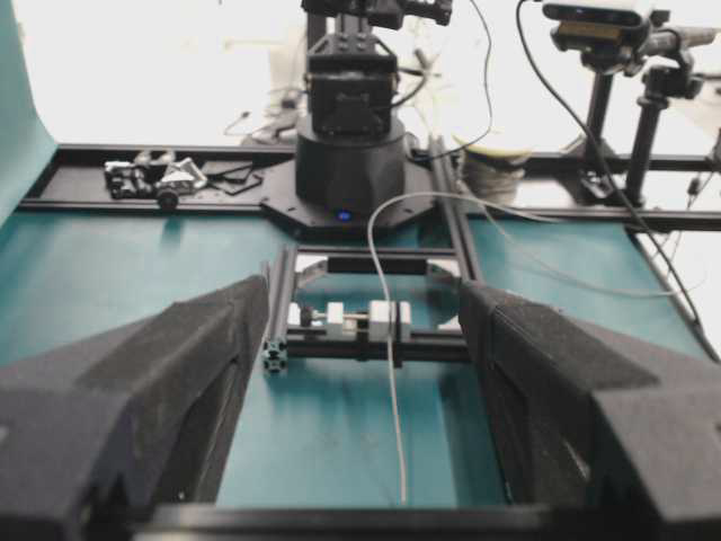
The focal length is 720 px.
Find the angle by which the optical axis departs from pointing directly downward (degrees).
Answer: 58
